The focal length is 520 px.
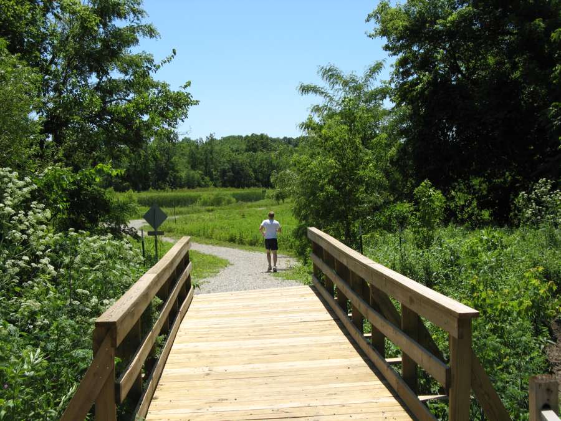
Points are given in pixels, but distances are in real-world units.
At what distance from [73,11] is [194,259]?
35.4 feet

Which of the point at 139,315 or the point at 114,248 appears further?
the point at 114,248

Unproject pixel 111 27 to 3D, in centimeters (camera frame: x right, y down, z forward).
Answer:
(-588, -639, 1800)

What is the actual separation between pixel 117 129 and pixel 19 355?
1470cm

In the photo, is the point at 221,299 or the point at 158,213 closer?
the point at 221,299

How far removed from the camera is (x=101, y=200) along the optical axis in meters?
15.8

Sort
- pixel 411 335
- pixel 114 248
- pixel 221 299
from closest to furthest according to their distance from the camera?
pixel 411 335 < pixel 114 248 < pixel 221 299

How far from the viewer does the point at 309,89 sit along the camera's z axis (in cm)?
2430

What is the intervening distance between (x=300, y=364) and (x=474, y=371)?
6.99 feet

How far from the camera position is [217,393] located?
4.16 metres

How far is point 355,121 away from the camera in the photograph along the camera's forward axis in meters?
15.5

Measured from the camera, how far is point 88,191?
50.1ft

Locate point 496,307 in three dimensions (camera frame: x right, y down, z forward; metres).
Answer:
(2.46, 1.10, 5.88)

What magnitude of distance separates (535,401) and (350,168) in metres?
11.8

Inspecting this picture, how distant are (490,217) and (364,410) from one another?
66.3ft

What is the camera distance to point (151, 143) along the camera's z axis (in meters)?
18.8

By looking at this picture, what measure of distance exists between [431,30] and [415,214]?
11254 mm

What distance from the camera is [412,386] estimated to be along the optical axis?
390 centimetres

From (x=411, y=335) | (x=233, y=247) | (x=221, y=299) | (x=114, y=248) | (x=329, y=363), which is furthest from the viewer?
(x=233, y=247)

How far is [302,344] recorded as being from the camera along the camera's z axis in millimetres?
5445

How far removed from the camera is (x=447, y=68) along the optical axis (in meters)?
23.0

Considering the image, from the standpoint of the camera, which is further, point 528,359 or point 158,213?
point 158,213

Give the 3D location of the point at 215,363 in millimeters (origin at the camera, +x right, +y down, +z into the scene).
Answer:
(-621, 1456, 4922)
